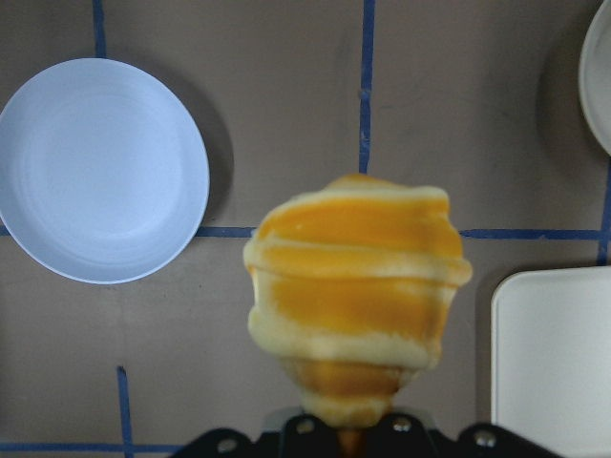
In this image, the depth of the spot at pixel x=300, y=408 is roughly 12.9 centimeters.
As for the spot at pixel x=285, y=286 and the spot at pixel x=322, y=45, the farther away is the spot at pixel x=322, y=45.
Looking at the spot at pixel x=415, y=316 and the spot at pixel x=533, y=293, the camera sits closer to the spot at pixel x=415, y=316.
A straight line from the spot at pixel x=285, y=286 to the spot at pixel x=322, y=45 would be 32.5 centimeters long.
